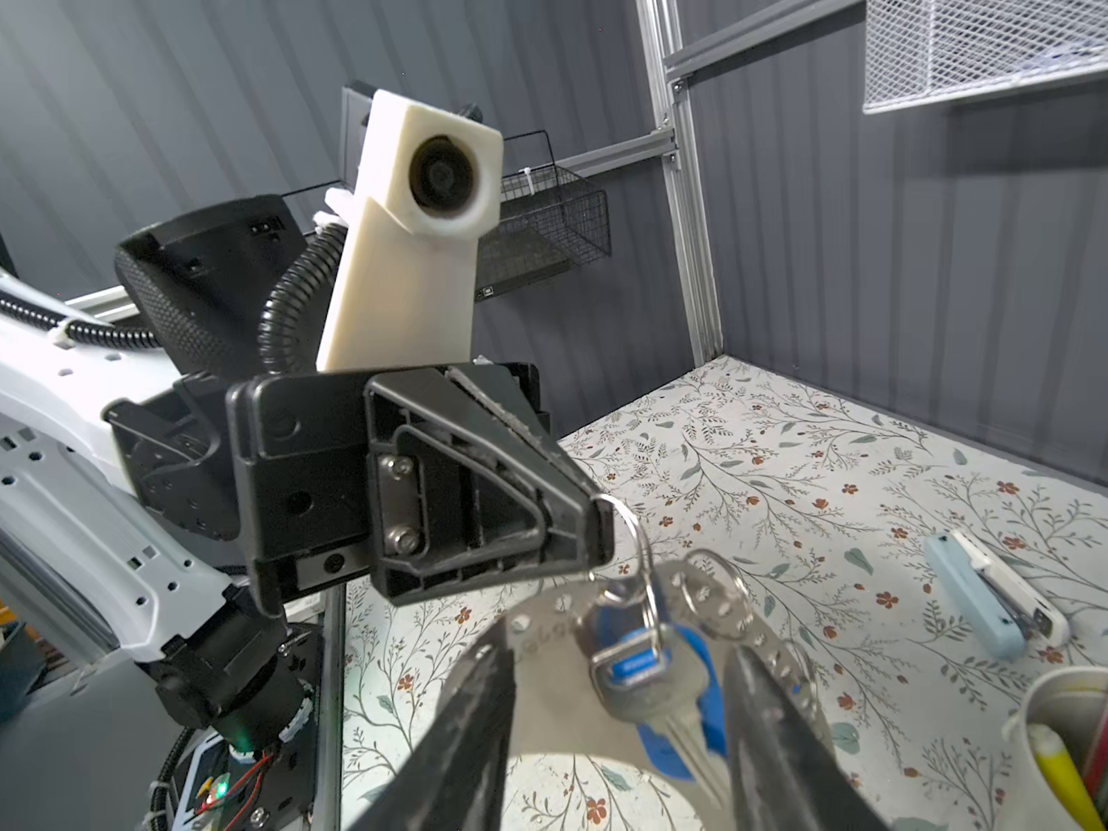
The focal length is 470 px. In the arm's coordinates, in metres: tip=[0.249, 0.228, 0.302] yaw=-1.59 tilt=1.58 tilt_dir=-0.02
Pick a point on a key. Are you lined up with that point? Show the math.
Key: at (674, 711)
Going straight down, the gripper lands: below the image
Error right in the image ≈ 0.009 m
Error up in the image ≈ 0.005 m
Image right, in the arm's axes = (cos(yaw), sin(yaw)) = (cos(-1.59), sin(-1.59)) = (-0.019, -1.000)
Image up, in the arm's axes = (-sin(yaw), cos(yaw)) = (1.000, -0.019)
Move = error right × image right + error up × image up = 0.009 × (-0.019, -1.000) + 0.005 × (1.000, -0.019) = (0.005, -0.009) m
Target = tip + move = (0.249, 0.228) + (0.005, -0.009) = (0.254, 0.219) m
Length of the move = √(0.005² + (-0.009)²) = 0.010 m
Lined up (within 0.02 m)? 0.010 < 0.02, so yes
